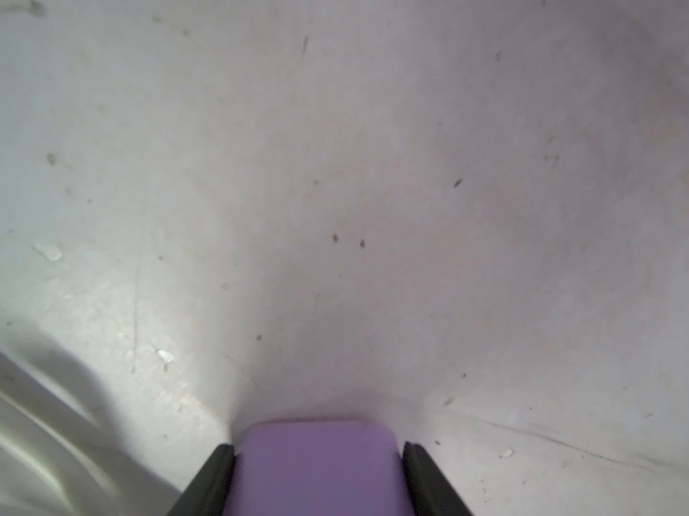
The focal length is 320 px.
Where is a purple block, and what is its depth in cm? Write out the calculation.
Pixel: (317, 510)
Edges: (228, 496), (408, 496)
Size in the image = 408 - 228 = 180 px
True size ≈ 4.5 cm
Depth = focal length · true size / size in the image = 320 · 4.5 / 180 = 8.0 cm
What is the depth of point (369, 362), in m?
0.096
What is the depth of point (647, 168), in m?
0.089
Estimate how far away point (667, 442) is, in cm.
14.1
